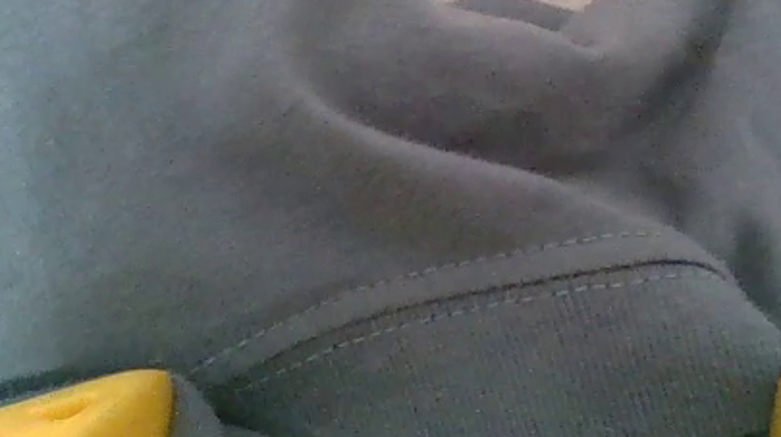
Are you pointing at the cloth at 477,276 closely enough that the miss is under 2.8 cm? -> Yes
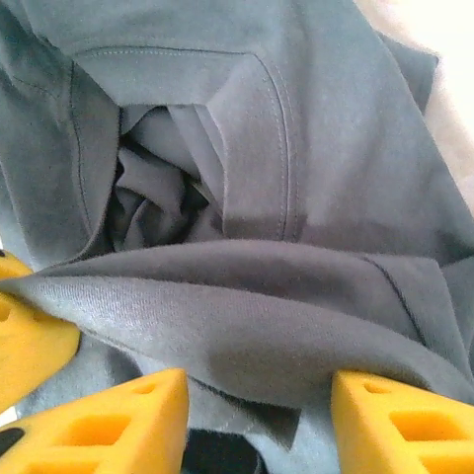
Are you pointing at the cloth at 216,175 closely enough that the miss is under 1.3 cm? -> No
